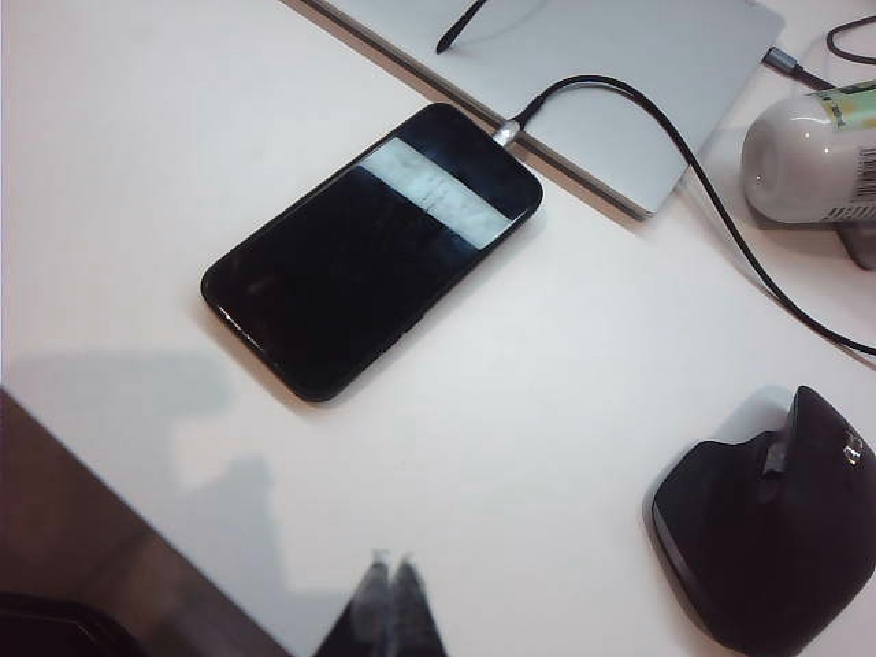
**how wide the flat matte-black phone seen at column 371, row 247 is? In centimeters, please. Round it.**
8 centimeters

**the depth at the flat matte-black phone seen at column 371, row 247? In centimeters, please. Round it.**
30 centimeters

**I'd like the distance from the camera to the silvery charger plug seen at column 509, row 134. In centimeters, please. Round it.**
33 centimeters

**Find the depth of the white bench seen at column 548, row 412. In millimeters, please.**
289 millimeters

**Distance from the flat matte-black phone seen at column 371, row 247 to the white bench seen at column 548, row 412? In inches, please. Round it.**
4 inches

